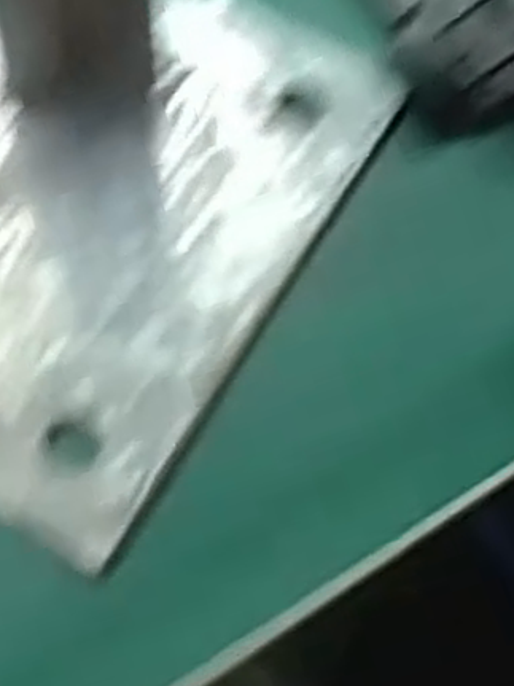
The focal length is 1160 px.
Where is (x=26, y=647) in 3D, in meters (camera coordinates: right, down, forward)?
(-0.074, 0.098, 0.367)

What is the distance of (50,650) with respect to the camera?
0.369 m

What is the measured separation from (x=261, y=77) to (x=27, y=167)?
87mm

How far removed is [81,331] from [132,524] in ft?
0.210

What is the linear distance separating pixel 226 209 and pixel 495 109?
3.98 inches

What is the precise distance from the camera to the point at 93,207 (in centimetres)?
38.3

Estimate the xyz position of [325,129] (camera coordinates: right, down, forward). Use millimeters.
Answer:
(23, -73, 397)

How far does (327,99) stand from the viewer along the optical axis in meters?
0.401

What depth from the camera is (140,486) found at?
0.347 metres

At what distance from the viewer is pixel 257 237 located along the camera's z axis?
0.378 m

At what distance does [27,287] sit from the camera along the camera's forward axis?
37.0cm

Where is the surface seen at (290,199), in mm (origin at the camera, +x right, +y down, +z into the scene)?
(11, -47, 383)

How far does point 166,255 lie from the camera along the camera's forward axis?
14.81 inches

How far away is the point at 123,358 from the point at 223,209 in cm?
6.2

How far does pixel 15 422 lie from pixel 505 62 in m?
0.204

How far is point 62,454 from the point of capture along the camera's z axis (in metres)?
0.346

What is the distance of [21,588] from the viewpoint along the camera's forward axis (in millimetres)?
371
